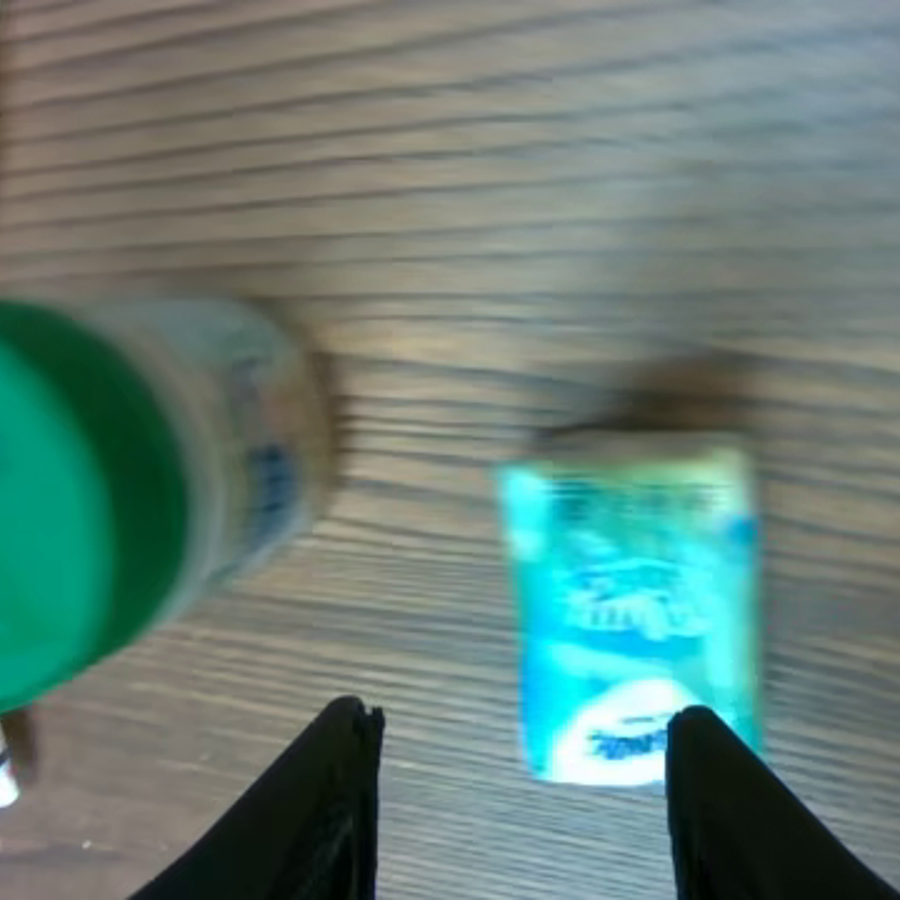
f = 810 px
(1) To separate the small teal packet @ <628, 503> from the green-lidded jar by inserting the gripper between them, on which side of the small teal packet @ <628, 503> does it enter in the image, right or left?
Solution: left
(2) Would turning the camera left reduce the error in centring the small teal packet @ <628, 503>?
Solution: no
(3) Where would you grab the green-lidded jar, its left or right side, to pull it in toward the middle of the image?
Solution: right
